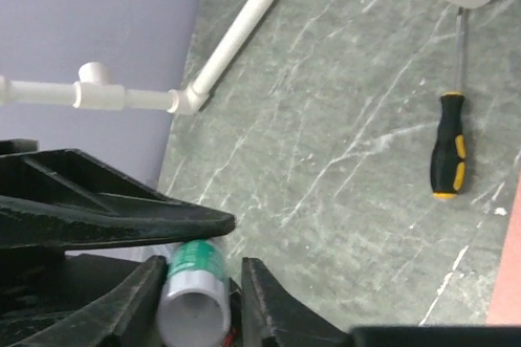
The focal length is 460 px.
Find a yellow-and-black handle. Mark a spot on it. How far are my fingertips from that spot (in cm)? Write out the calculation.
Where the fingertips would meet: pixel (206, 264), depth ≈ 14.9 cm
Yellow-and-black handle: pixel (449, 152), depth ≈ 35.8 cm
Forward = object depth - fingertip depth = 35.8 - 14.9 = 20.9 cm
Right of the fingertips ≈ 18.4 cm
Down from the fingertips ≈ -6.2 cm
Distance = √(forward² + right² + down²) = √(20.9² + 18.4² + (-6.2)²) = 28.5 cm
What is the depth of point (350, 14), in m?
0.46
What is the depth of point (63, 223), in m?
0.14
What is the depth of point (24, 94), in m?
0.54
